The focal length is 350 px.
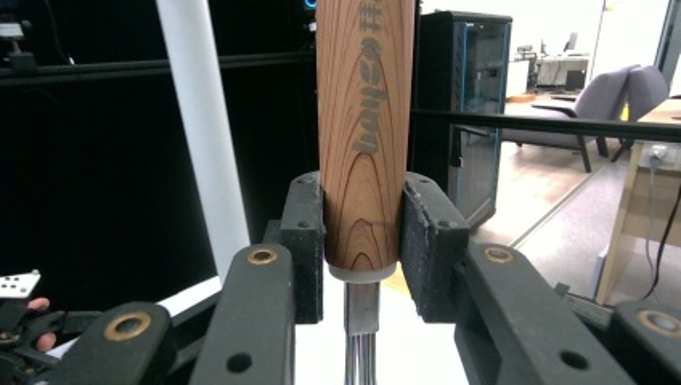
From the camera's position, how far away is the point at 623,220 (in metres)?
1.279

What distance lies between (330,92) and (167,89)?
47.86 inches

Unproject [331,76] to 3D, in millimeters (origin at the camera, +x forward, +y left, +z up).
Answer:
(87, 2, 29)

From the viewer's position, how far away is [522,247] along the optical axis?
74.91 inches

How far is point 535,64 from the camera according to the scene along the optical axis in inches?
177.23

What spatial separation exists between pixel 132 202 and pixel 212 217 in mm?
1123

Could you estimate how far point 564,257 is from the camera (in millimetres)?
1778

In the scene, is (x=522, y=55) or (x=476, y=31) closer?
(x=476, y=31)

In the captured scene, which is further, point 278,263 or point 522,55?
point 522,55

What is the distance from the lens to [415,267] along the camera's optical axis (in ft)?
0.283

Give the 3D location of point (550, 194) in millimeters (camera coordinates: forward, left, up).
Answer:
(2500, -1514, -20)

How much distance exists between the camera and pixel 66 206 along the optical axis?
1.011 m

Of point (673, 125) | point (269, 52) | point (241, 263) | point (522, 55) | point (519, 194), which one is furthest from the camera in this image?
point (522, 55)

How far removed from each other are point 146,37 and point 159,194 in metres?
0.501

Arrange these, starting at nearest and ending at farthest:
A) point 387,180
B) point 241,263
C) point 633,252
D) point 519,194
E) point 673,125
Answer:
point 241,263 < point 387,180 < point 673,125 < point 633,252 < point 519,194

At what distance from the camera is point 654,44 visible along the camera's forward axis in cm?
368.3

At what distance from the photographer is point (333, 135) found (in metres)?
0.090

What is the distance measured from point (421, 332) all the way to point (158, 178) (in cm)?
103.7

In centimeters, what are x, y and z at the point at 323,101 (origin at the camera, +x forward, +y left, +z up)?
(9.1, 0.4, 2.4)

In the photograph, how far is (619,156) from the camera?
312.1 centimetres

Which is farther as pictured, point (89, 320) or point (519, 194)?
point (519, 194)

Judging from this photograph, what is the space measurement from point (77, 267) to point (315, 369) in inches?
39.76

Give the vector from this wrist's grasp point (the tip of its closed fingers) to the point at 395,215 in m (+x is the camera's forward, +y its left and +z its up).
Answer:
(-0.017, -0.006, 0.000)

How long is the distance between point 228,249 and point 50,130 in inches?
42.48

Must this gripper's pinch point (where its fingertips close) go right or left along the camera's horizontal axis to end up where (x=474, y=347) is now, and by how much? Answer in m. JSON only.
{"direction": "right", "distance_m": 0.019}

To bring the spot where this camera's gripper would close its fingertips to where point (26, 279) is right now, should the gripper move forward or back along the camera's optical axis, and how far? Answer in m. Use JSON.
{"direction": "forward", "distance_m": 0.267}

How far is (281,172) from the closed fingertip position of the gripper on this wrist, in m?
1.299
